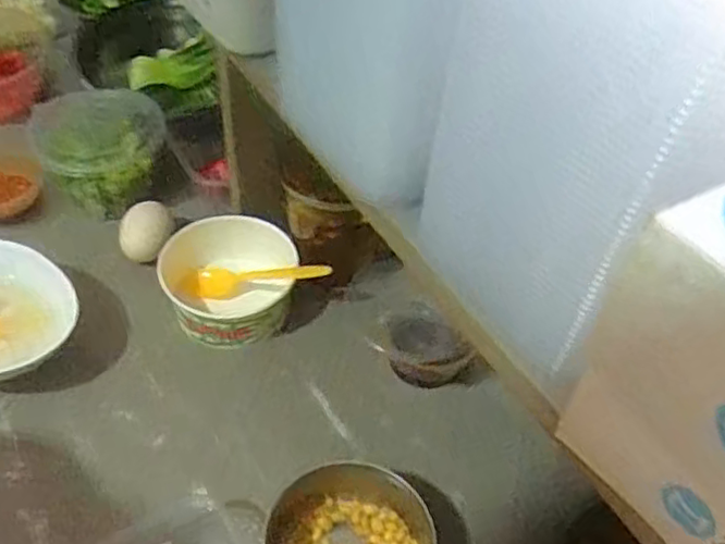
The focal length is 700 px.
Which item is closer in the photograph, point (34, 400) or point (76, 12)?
point (34, 400)

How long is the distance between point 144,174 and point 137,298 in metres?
0.104

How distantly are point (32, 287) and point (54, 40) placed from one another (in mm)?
397

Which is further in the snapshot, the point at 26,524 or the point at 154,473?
the point at 154,473

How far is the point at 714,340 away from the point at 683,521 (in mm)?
83

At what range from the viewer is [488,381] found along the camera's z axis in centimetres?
51.2

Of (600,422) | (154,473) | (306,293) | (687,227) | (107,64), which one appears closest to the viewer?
(687,227)

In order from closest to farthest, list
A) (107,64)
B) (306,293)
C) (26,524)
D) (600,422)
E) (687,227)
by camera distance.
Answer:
(687,227) → (600,422) → (26,524) → (306,293) → (107,64)

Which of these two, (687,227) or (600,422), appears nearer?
(687,227)

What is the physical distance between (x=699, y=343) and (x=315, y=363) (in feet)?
1.210

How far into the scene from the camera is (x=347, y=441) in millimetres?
494

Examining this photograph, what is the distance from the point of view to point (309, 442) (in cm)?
49.1

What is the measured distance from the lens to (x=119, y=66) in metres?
0.780

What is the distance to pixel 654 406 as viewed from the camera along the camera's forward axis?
0.674ft

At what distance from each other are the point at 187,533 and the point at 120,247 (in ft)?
0.842

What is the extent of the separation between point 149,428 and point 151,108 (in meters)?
0.275

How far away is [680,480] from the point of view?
0.710ft

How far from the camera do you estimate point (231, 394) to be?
1.674 feet

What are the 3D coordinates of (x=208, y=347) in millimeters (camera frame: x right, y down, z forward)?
(-119, 59, 529)

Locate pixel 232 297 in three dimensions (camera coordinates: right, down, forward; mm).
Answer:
(-105, 22, 557)

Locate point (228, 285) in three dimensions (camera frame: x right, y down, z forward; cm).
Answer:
(-10.7, 1.2, 55.3)

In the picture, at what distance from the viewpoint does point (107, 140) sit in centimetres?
57.4

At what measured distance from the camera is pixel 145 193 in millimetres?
599
